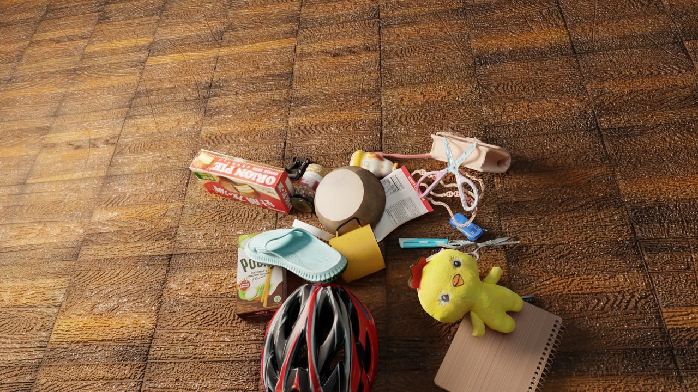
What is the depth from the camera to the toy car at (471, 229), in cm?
104.0
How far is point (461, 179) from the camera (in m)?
1.055
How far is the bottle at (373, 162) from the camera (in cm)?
116.5
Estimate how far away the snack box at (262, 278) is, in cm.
108.5
